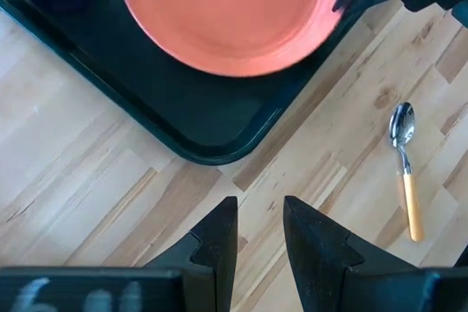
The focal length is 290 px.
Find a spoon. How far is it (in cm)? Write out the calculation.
Pixel: (403, 119)
Opposite edges: (400, 104), (410, 235)
Size in the image = √((410 - 400)² + (235 - 104)²) = 131 px
Real size ≈ 18.3 cm
Distance = focal length · real size / size in the image = 290 · 18.3 / 131 = 40.5 cm
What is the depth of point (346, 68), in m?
0.373
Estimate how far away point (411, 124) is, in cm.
38.4
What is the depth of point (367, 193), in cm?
38.1
